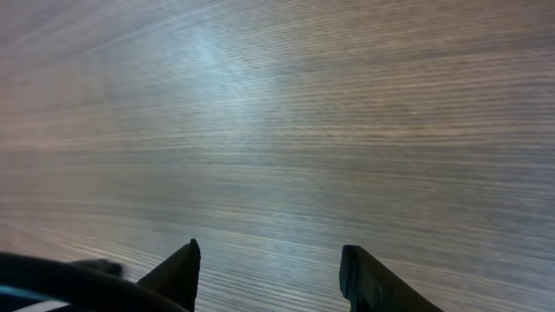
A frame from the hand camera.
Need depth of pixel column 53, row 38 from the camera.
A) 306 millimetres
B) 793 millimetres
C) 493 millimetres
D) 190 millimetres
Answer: A
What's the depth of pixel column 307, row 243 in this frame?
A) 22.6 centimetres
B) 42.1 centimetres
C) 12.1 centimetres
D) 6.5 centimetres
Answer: A
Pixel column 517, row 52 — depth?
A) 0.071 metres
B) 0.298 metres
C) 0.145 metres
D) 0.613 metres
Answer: C
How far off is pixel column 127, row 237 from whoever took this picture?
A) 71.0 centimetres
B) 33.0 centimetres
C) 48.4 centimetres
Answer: B
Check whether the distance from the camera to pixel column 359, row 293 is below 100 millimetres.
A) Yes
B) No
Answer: A
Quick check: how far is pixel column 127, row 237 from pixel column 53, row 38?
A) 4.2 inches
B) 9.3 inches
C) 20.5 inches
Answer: B
